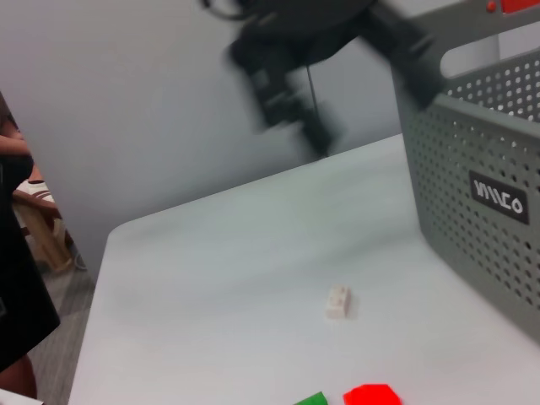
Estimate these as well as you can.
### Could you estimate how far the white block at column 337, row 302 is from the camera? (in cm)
The camera is 43.0 centimeters from the white block at column 337, row 302.

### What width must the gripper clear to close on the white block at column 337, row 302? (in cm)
About 1.9 centimeters across.

